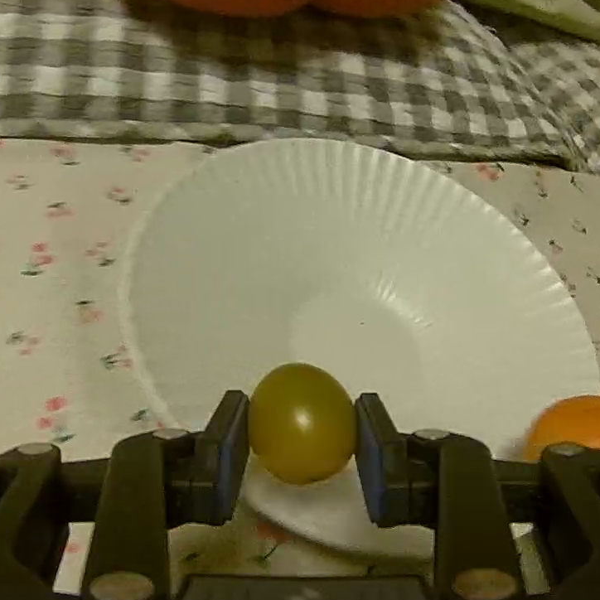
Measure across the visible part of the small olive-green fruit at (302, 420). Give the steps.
Physical size ~ 3.0 cm
Edge pixels: (302, 364), (302, 486)
Size in pixels = 486 - 364 = 122 px
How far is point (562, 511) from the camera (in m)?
0.080
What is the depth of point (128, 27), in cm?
32.6
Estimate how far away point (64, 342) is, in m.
0.239
